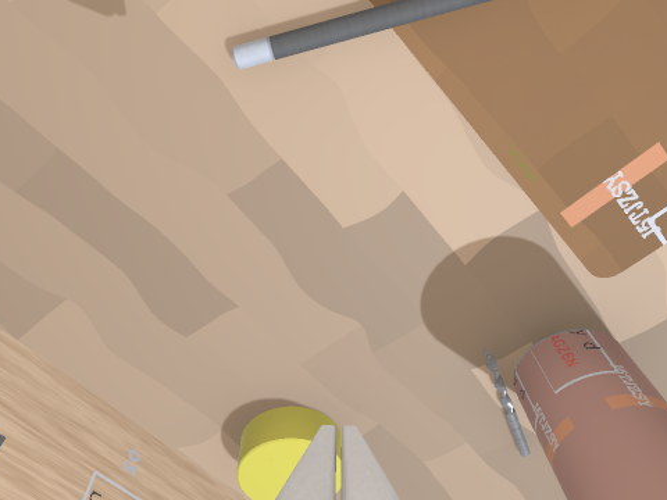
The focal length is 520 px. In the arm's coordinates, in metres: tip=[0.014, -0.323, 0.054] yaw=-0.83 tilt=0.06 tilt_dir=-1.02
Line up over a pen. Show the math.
Pen: at (342, 29)
Going straight down, the gripper lands at: (320, 171)
Gap right in the picture ≈ 0.008 m
Gap up in the picture ≈ 0.053 m
Picture right, in the arm's axes = (cos(yaw), sin(yaw)) = (cos(-0.83), sin(-0.83)) = (0.675, -0.738)
Picture up, in the arm's axes = (-sin(yaw), cos(yaw)) = (0.738, 0.675)
Move = gap right · picture right + gap up · picture up = 0.008 · (0.675, -0.738) + 0.053 · (0.738, 0.675) = (0.045, 0.030) m
Target = tip + move = (0.014, -0.323) + (0.045, 0.030) = (0.059, -0.293) m
Distance to move = √(0.045² + 0.030²) = 0.054 m
Lined up already (within 0.02 m)? 0.054 ≥ 0.02, so no
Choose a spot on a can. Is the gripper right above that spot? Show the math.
Can: at (610, 425)
Going straight down, the gripper lands at: (320, 171)
Gap right in the picture ≈ 0.106 m
Gap up in the picture ≈ -0.079 m
Picture right, in the arm's axes = (cos(yaw), sin(yaw)) = (cos(-0.83), sin(-0.83)) = (0.675, -0.738)
Picture up, in the arm's axes = (-sin(yaw), cos(yaw)) = (0.738, 0.675)
Move = gap right · picture right + gap up · picture up = 0.106 · (0.675, -0.738) + (-0.079) · (0.738, 0.675) = (0.013, -0.132) m
Target = tip + move = (0.014, -0.323) + (0.013, -0.132) = (0.027, -0.455) m
Distance to move = √(0.013² + (-0.132)²) = 0.133 m
Lined up (within 0.02 m)? 0.133 ≥ 0.02, so no
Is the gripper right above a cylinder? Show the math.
Cylinder: at (278, 449)
Going straight down, the gripper lands at: (320, 171)
Gap right in the picture ≈ -0.021 m
Gap up in the picture ≈ -0.131 m
Picture right, in the arm's axes = (cos(yaw), sin(yaw)) = (cos(-0.83), sin(-0.83)) = (0.675, -0.738)
Picture up, in the arm's axes = (-sin(yaw), cos(yaw)) = (0.738, 0.675)
Move = gap right · picture right + gap up · picture up = -0.021 · (0.675, -0.738) + (-0.131) · (0.738, 0.675) = (-0.111, -0.073) m
Target = tip + move = (0.014, -0.323) + (-0.111, -0.073) = (-0.097, -0.396) m
Distance to move = √((-0.111)² + (-0.073)²) = 0.133 m
Lined up (within 0.02 m)? 0.133 ≥ 0.02, so no
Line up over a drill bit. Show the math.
Drill bit: at (507, 406)
Going straight down, the gripper lands at: (320, 171)
Gap right in the picture ≈ 0.093 m
Gap up in the picture ≈ -0.125 m
Picture right, in the arm's axes = (cos(yaw), sin(yaw)) = (cos(-0.83), sin(-0.83)) = (0.675, -0.738)
Picture up, in the arm's axes = (-sin(yaw), cos(yaw)) = (0.738, 0.675)
Move = gap right · picture right + gap up · picture up = 0.093 · (0.675, -0.738) + (-0.125) · (0.738, 0.675) = (-0.029, -0.153) m
Target = tip + move = (0.014, -0.323) + (-0.029, -0.153) = (-0.015, -0.476) m
Distance to move = √((-0.029)² + (-0.153)²) = 0.156 m
Lined up already (within 0.02 m)? 0.156 ≥ 0.02, so no
